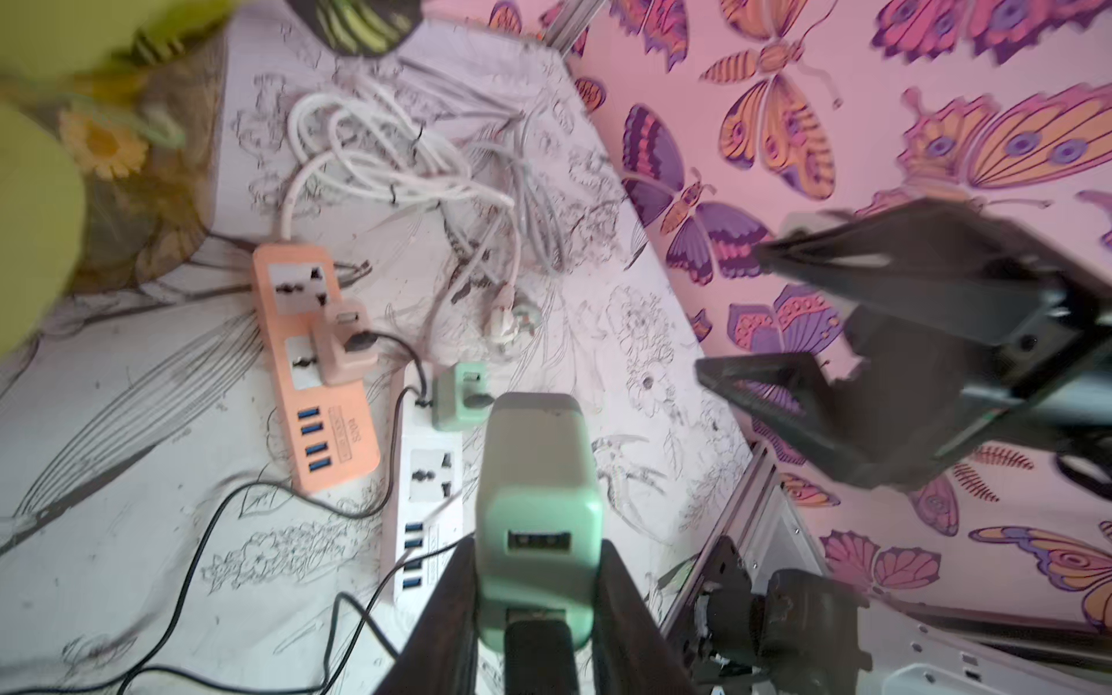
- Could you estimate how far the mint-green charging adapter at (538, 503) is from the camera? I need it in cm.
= 7.4
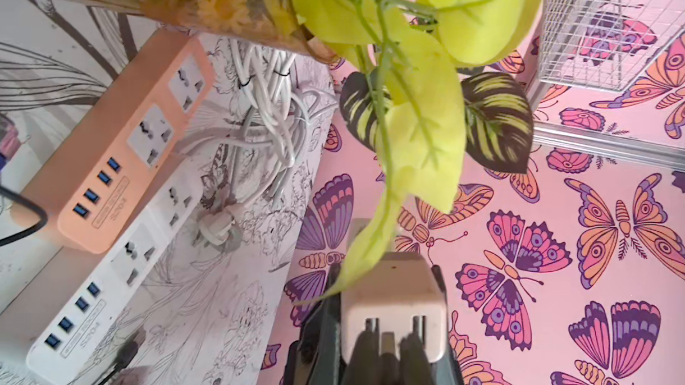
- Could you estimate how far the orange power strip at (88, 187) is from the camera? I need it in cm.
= 22.9
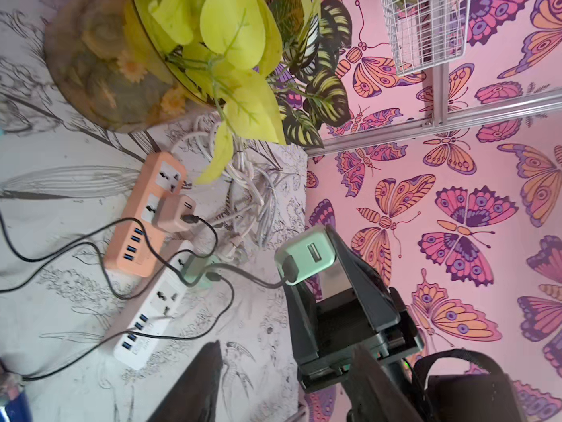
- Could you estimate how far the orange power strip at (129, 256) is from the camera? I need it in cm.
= 32.3
